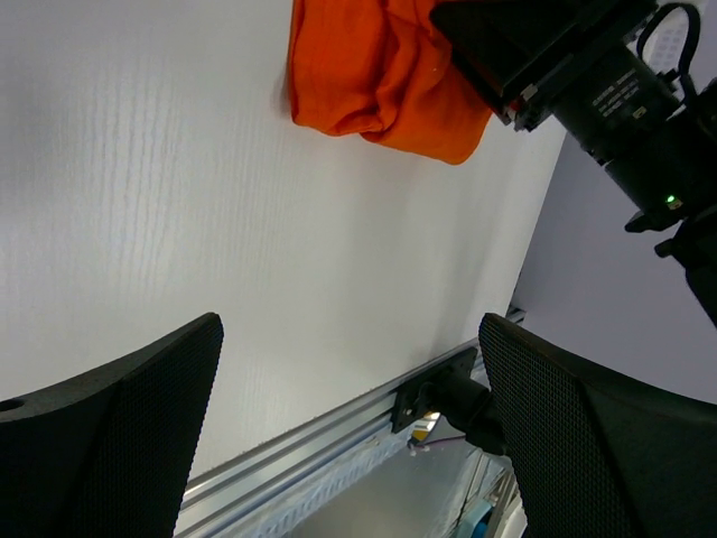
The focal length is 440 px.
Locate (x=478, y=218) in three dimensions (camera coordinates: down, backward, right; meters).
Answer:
(-0.064, -0.530, 0.144)

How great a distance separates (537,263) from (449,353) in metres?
0.316

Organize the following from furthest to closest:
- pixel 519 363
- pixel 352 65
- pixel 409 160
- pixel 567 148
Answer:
pixel 567 148 → pixel 409 160 → pixel 352 65 → pixel 519 363

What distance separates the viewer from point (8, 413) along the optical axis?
0.070 metres

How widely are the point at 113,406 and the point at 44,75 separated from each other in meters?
0.159

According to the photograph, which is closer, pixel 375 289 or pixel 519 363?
pixel 519 363

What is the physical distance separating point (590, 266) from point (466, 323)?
0.978ft

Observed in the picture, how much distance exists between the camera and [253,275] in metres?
0.295

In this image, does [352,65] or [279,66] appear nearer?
[279,66]

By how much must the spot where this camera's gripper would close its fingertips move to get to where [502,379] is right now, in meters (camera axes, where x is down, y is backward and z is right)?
(0.014, 0.018, 0.046)

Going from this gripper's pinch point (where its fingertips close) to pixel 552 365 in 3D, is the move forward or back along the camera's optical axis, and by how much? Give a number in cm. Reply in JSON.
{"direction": "back", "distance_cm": 4.9}

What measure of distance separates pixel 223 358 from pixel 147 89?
0.570ft

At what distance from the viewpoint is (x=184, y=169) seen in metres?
0.232

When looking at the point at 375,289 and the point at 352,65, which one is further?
the point at 375,289

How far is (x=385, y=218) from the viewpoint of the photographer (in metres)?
0.386

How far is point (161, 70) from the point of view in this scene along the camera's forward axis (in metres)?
0.206

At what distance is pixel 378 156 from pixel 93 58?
8.17 inches

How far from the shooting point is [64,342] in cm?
21.7

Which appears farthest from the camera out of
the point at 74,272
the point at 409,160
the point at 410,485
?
the point at 410,485

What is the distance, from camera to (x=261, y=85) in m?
0.249

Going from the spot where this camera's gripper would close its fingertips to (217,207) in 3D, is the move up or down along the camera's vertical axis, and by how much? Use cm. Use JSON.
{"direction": "up", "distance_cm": 5.5}

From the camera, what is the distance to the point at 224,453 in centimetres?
33.7

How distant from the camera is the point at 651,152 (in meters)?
0.266

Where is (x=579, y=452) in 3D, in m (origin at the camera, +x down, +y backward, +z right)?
(0.037, -0.088, 0.044)

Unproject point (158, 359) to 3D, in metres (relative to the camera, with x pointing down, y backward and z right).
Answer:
(0.021, -0.104, -0.048)

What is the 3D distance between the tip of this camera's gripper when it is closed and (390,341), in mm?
329

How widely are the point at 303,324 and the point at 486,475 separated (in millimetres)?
943
